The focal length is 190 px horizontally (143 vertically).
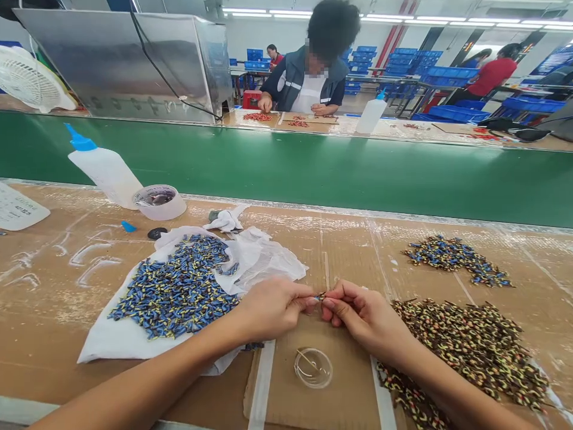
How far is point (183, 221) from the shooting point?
15.76 inches

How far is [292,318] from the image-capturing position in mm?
221

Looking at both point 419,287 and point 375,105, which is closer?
point 419,287

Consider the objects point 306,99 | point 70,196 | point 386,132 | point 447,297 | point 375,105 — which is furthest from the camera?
point 306,99

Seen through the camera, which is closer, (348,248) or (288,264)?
(288,264)

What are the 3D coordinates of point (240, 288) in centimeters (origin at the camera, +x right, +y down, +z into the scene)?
(-7.1, 15.0, 28.5)

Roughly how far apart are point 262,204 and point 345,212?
0.201m

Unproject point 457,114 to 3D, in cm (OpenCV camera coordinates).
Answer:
(259.1, -202.1, 305.6)

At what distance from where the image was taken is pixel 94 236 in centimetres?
36.0

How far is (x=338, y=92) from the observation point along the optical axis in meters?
1.227

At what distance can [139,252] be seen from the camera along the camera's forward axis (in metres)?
0.337

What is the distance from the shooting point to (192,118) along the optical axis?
923 millimetres

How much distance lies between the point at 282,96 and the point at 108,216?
1408mm

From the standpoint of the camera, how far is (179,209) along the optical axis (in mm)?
413

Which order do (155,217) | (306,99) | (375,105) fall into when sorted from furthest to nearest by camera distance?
1. (306,99)
2. (375,105)
3. (155,217)

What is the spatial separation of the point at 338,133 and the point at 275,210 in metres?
0.749

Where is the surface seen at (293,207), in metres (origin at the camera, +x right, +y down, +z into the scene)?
(0.015, -0.022, 0.458)

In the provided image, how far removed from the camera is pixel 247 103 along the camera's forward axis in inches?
151.51

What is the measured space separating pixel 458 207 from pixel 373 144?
0.499m

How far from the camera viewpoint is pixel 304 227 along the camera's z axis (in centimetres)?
40.5

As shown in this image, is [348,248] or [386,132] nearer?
[348,248]

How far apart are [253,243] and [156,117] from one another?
1.137 m

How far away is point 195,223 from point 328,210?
303 millimetres
